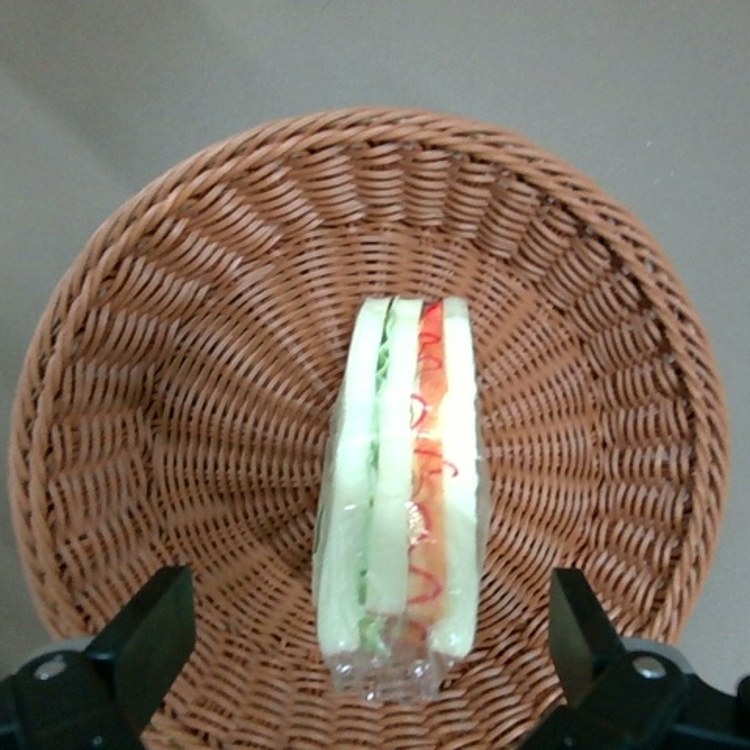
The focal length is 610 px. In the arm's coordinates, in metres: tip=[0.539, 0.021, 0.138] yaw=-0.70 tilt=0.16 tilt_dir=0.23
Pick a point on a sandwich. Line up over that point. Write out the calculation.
Sandwich: pixel (397, 492)
Where the gripper would land: (374, 548)
Error right in the picture ≈ 0.008 m
Error up in the picture ≈ 0.013 m
Picture right, in the arm's axes = (cos(yaw), sin(yaw)) = (cos(-0.70), sin(-0.70)) = (0.765, -0.644)
Picture up, in the arm's axes = (-sin(yaw), cos(yaw)) = (0.644, 0.765)
Move = error right · picture right + error up · picture up = 0.008 · (0.765, -0.644) + 0.013 · (0.644, 0.765) = (0.014, 0.005) m
Goal = tip + move = (0.539, 0.021) + (0.014, 0.005) = (0.553, 0.026) m
Distance to move = √(0.014² + 0.005²) = 0.015 m
Already lined up (within 0.02 m)? 0.015 < 0.02, so yes
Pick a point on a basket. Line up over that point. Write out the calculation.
Basket: pixel (152, 377)
Where the gripper would land: (374, 548)
Error right in the picture ≈ -0.099 m
Error up in the picture ≈ 0.051 m
Picture right, in the arm's axes = (cos(yaw), sin(yaw)) = (cos(-0.70), sin(-0.70)) = (0.765, -0.644)
Picture up, in the arm's axes = (-sin(yaw), cos(yaw)) = (0.644, 0.765)
Move = error right · picture right + error up · picture up = -0.099 · (0.765, -0.644) + 0.051 · (0.644, 0.765) = (-0.043, 0.103) m
Goal = tip + move = (0.539, 0.021) + (-0.043, 0.103) = (0.496, 0.124) m
Distance to move = √((-0.043)² + 0.103²) = 0.112 m
Already lined up (within 0.02 m)? 0.112 ≥ 0.02, so no
